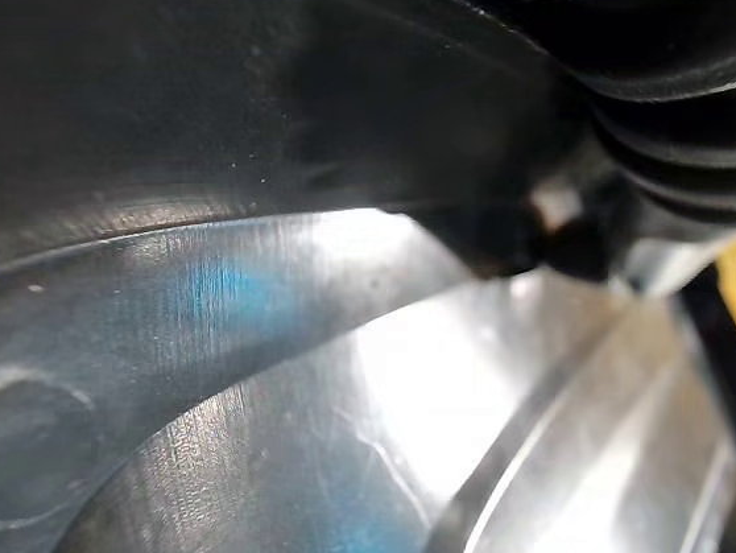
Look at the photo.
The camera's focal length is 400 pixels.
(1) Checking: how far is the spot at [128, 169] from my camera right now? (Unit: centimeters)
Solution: Roughly 6.2 centimeters
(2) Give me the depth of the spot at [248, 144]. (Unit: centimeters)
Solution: Roughly 6.9 centimeters
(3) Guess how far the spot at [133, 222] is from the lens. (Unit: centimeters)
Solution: Roughly 6.4 centimeters
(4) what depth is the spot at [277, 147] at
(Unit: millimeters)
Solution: Roughly 71 millimeters
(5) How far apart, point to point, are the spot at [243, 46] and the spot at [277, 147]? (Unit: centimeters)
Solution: Roughly 1.5 centimeters
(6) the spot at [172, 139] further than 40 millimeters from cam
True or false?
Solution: True
